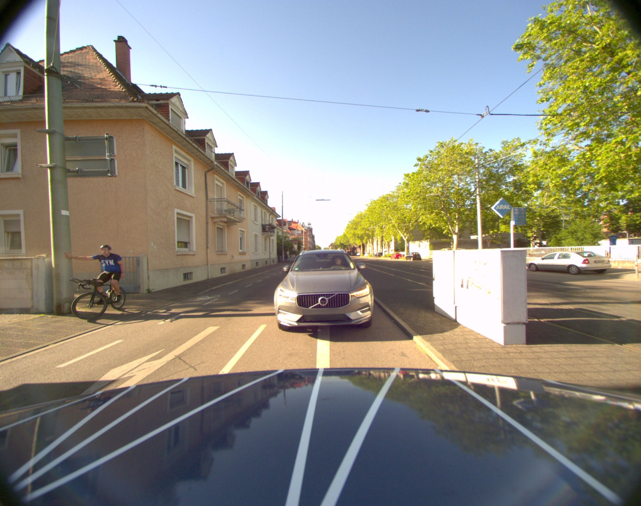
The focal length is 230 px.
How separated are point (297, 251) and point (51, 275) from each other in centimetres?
5415

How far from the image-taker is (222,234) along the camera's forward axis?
1655cm

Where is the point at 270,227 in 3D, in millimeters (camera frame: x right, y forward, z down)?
(-6205, 27494, -3401)

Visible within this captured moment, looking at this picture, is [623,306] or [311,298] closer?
[311,298]

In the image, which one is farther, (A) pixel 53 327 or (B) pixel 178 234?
(B) pixel 178 234

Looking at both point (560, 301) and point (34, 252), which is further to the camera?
point (34, 252)

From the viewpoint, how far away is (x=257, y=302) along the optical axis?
8.12 m

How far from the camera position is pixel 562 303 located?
20.4 ft

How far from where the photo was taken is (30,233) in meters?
9.24

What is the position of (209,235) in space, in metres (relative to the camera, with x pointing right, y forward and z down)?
(-7.16, 14.39, -1.30)

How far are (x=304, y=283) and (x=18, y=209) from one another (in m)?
13.1

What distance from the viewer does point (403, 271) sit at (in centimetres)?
1688

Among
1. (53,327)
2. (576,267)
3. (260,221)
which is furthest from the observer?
(260,221)

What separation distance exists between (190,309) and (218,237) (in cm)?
964

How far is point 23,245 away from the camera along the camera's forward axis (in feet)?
30.4

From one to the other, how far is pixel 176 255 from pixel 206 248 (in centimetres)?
293

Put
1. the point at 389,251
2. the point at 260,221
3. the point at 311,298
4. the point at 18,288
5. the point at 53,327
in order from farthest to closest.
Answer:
the point at 389,251 → the point at 260,221 → the point at 18,288 → the point at 53,327 → the point at 311,298

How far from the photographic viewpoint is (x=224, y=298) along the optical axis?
29.7 feet

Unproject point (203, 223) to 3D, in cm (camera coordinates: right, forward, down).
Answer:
(-718, 1367, -192)

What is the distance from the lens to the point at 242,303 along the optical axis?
26.2ft

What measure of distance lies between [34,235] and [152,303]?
6336mm

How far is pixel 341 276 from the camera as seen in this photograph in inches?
204

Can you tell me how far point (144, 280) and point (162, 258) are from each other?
1395 mm
